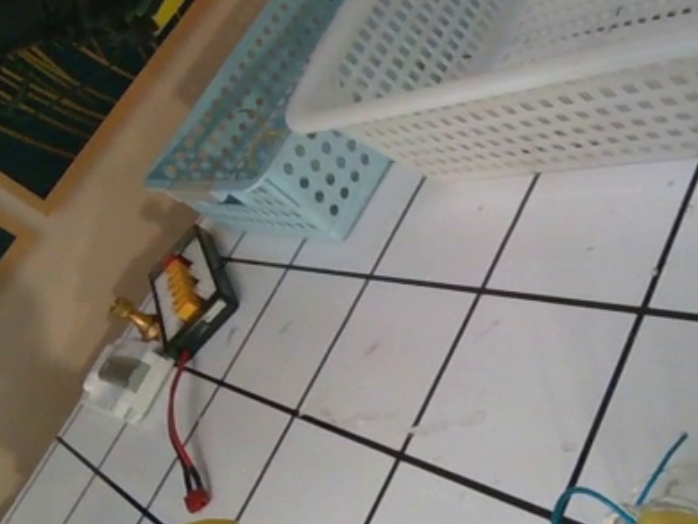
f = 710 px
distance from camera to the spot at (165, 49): 78cm
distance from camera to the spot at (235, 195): 51cm
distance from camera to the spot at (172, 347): 57cm
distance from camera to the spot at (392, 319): 43cm
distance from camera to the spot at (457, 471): 33cm
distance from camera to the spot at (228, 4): 81cm
